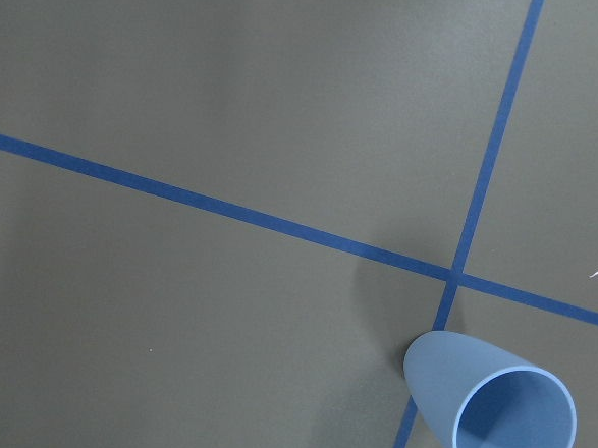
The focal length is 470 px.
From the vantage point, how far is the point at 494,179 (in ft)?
1.226

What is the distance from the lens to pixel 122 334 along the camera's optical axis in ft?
1.116

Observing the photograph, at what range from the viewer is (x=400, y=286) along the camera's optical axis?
36.9 centimetres

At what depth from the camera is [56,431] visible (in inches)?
13.34

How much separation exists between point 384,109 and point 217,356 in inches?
8.76

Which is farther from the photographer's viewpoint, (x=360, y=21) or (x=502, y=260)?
(x=502, y=260)

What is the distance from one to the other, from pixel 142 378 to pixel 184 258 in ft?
0.306

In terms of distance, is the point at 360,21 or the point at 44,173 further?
the point at 360,21

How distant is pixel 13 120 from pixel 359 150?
242mm

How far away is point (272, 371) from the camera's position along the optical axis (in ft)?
1.178

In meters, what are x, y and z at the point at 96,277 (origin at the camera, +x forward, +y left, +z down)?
(0.334, 0.143, 0.038)

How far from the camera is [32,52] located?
12.42 inches

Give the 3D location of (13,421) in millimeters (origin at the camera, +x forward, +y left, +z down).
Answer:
(334, 202, 140)

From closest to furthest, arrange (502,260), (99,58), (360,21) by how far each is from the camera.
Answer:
(99,58) < (360,21) < (502,260)

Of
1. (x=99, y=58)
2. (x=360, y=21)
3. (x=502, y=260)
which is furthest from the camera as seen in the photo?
(x=502, y=260)

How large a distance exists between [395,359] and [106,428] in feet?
0.727

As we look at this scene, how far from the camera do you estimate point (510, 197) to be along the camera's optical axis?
377 millimetres

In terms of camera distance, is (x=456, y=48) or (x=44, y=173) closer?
(x=44, y=173)

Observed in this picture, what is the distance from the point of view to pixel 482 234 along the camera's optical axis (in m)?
0.376

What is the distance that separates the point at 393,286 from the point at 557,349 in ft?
0.504

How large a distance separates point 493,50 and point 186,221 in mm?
266

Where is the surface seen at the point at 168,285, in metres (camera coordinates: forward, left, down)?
(0.342, 0.094, 0.045)

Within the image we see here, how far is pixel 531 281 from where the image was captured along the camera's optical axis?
386 millimetres
